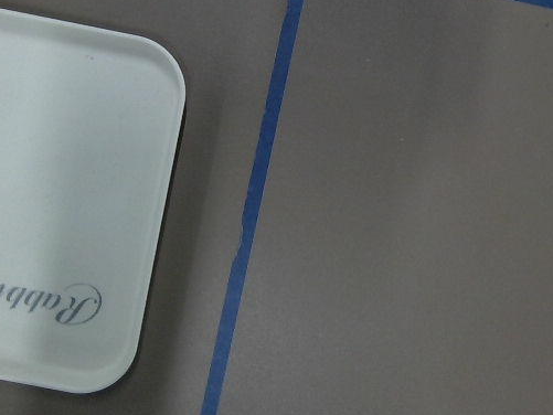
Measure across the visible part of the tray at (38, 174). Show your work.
Real span ≈ 22.7 cm
Opposite edges: (0, 378), (67, 23)
Span in the image = √((67 - 0)² + (378 - 23)²) = 361 px
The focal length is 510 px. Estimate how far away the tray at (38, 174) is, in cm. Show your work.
Distance from the camera = focal length × real span / span in the image = 510 × 22.7 / 361 = 32.1 cm
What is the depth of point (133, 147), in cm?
32.1
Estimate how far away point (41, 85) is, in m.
0.319
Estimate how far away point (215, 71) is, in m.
0.325
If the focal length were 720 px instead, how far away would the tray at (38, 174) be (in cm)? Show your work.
Distance from the camera = focal length × real span / span in the image = 720 × 22.7 / 361 = 45.3 cm
